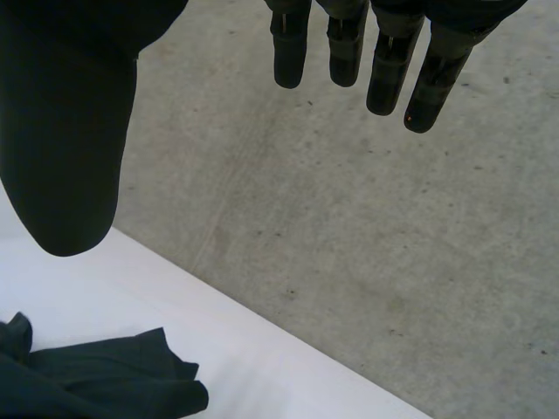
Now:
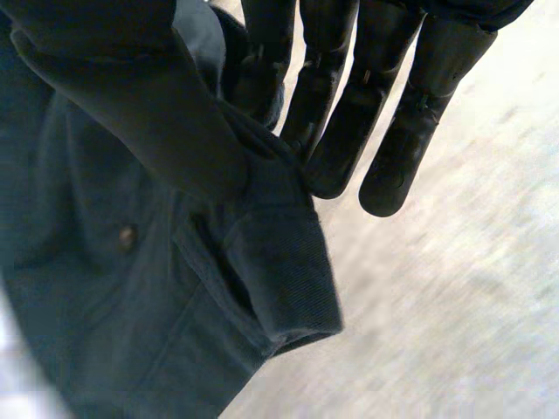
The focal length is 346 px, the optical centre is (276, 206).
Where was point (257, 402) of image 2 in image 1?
[277, 215]
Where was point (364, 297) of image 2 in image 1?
[352, 117]
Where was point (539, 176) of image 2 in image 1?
out of view
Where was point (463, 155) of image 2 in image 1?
out of view
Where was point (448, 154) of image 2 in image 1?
out of view
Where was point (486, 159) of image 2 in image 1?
out of view
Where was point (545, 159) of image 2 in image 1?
out of view
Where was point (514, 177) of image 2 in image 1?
out of view
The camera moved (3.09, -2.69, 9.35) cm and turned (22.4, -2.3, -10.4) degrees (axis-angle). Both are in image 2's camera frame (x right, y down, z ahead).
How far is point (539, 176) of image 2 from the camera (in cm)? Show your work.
Same point in image 1: out of view, so can't triangulate
Estimated depth ≈ 53.8 cm
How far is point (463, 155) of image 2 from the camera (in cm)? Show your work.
Same point in image 1: out of view, so can't triangulate
Estimated depth ≈ 58.2 cm
